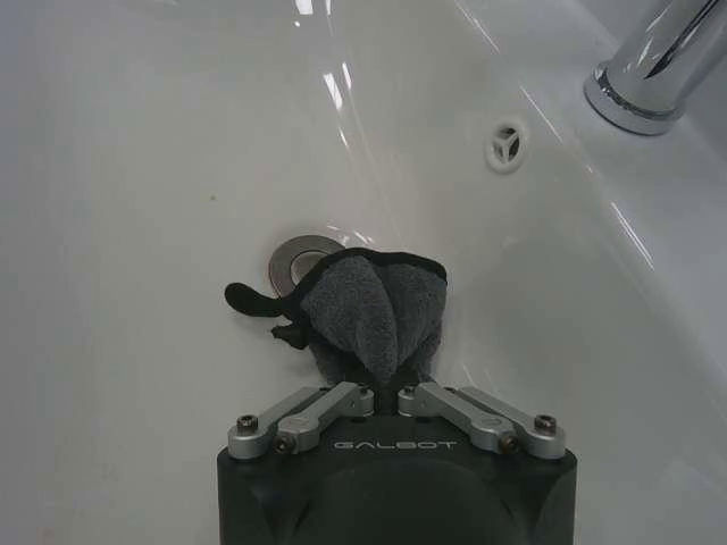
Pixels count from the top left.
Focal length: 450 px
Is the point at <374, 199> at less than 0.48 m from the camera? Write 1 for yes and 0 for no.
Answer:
1
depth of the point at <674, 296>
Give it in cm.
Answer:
roughly 17.6 cm
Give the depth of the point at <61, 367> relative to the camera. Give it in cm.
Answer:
roughly 22.1 cm
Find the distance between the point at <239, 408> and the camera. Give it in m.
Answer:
roughly 0.228 m
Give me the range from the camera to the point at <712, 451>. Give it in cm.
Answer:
roughly 16.0 cm
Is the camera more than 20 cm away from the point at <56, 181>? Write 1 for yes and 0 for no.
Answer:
1
